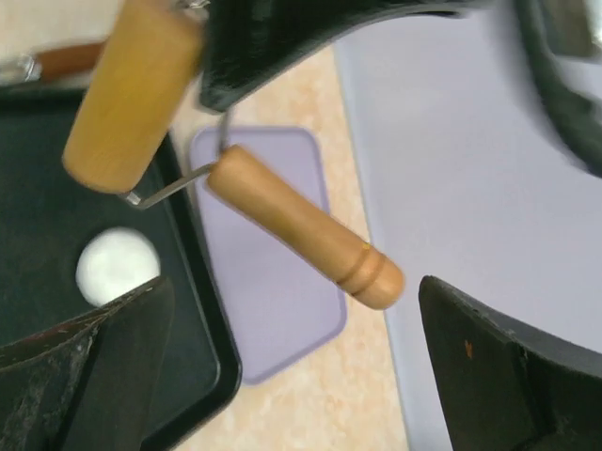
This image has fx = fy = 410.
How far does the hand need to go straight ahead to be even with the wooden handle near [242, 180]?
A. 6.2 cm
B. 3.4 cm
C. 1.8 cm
A

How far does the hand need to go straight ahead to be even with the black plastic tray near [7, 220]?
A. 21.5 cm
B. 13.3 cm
B

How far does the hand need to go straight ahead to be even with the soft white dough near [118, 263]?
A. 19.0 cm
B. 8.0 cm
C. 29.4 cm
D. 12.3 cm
D

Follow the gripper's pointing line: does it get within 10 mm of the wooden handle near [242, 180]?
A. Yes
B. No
B

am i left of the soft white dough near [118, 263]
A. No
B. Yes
A

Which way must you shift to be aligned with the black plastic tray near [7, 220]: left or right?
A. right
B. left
B

